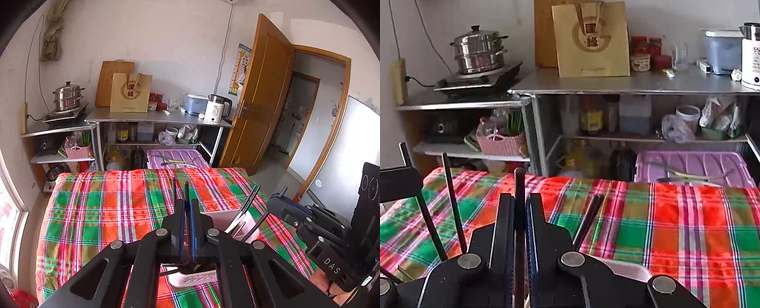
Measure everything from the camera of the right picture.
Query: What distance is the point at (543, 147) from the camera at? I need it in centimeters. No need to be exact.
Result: That's 126 centimeters.
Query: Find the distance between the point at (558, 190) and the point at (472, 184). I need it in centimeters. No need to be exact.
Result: Looks like 18 centimeters.
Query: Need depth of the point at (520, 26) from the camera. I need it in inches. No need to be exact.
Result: I'd say 57 inches.
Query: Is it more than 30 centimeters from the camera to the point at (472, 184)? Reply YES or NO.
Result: YES
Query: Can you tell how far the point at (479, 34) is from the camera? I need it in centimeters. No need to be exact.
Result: It's about 121 centimeters away.
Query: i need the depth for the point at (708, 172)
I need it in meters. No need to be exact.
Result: I'd estimate 1.19 meters.
